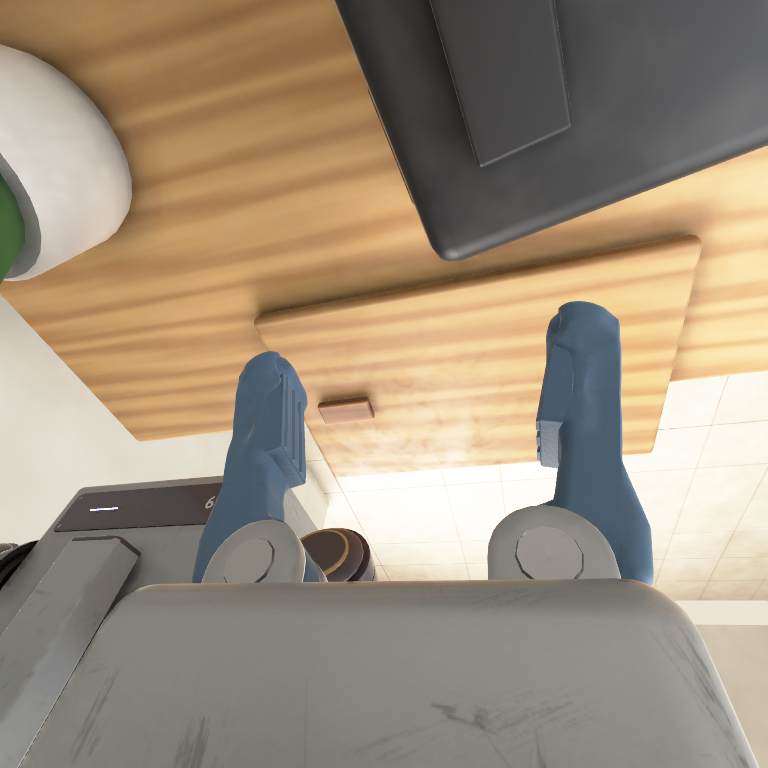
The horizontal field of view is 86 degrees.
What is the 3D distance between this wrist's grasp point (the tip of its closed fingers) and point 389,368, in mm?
439

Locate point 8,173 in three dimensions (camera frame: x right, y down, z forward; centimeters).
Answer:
(-30.4, -17.0, 33.0)

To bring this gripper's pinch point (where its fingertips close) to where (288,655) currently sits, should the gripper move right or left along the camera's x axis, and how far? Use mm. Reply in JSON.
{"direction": "left", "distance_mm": 20}

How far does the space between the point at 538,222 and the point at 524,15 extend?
0.341 feet

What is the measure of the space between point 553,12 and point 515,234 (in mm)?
108

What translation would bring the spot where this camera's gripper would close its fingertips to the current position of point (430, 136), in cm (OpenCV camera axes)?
(1.7, -13.3, 11.0)

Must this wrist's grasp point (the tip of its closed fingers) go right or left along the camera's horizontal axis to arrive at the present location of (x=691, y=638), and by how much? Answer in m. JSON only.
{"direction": "right", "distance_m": 0.019}

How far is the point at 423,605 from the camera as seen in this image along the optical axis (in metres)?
0.045

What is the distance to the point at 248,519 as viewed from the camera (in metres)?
0.082

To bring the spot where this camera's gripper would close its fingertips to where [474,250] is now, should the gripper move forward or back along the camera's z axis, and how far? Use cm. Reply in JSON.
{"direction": "forward", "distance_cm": 15.2}

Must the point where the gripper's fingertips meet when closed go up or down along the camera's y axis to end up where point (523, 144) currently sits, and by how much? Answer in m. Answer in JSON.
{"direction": "up", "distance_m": 0.119}

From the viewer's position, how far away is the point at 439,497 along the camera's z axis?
231.9cm

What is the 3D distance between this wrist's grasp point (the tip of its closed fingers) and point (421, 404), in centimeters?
48.0

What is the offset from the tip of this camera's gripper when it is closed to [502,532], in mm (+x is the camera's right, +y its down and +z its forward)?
(9, 32, -58)

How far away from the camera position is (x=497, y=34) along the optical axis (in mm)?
188

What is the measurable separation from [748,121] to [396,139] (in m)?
0.185

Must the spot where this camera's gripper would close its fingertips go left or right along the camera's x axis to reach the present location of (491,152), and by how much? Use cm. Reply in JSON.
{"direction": "right", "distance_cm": 4.8}

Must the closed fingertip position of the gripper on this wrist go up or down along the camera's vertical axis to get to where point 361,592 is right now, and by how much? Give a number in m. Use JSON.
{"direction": "down", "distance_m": 0.033}

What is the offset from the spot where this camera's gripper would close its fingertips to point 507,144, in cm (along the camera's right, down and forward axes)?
(5.6, -11.9, 9.4)

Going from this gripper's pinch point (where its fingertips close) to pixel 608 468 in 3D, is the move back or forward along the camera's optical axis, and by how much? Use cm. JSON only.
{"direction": "back", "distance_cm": 5.2}
